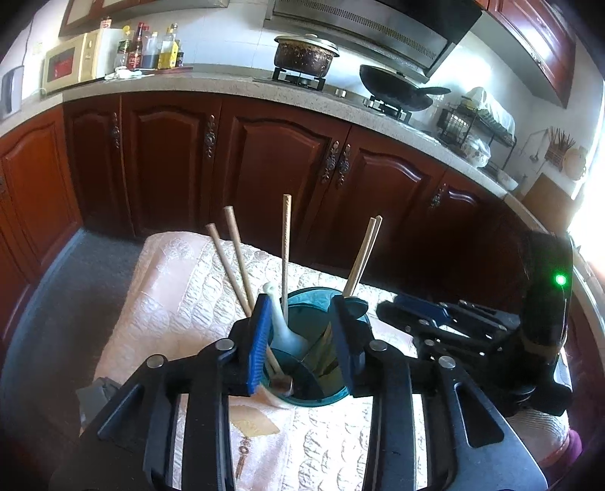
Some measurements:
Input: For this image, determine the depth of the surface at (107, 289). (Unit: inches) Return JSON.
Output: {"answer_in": 30.0}
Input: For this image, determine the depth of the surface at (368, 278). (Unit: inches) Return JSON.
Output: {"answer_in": 42.3}
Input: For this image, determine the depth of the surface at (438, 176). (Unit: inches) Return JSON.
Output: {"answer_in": 28.3}
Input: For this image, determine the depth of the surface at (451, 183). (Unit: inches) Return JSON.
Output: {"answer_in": 28.9}
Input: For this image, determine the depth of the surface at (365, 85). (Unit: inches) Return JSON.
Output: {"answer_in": 29.7}
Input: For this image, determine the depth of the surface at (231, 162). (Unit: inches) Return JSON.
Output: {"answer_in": 28.0}
